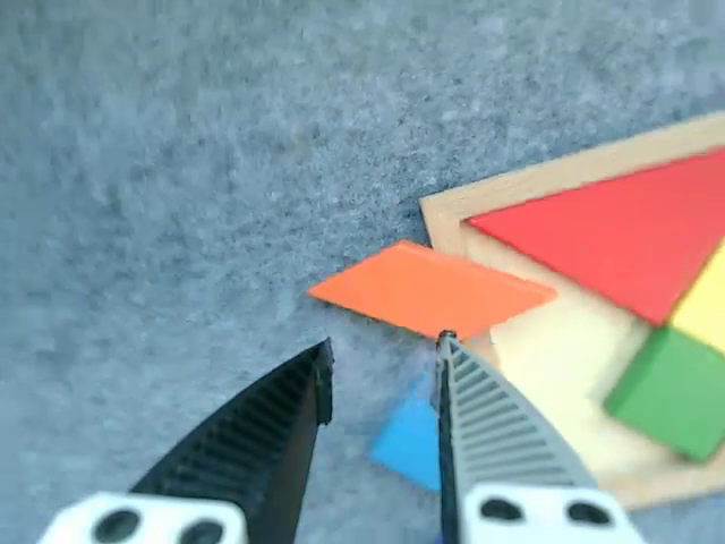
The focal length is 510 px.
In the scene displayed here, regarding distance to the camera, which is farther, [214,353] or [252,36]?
[214,353]

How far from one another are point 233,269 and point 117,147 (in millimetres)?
52

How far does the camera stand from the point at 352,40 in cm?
15.1

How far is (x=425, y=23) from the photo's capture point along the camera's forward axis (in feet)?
0.488

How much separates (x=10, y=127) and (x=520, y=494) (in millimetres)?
178

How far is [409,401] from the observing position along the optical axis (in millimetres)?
164

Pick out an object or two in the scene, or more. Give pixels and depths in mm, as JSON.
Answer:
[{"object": "orange parallelogram", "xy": [429, 290], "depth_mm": 152}]

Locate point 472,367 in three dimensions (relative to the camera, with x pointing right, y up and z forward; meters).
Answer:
(0.024, -0.021, 0.113)

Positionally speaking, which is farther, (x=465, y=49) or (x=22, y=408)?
(x=22, y=408)

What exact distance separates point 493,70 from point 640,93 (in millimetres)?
43

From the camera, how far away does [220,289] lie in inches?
6.65

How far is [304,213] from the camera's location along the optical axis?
0.162 m

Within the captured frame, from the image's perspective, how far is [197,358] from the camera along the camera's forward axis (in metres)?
0.174

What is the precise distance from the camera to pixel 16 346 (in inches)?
7.04

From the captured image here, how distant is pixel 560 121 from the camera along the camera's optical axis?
15.2 cm

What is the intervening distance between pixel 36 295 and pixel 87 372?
0.102ft

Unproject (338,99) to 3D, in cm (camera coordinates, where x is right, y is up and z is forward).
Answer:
(-0.8, 5.2, 15.4)
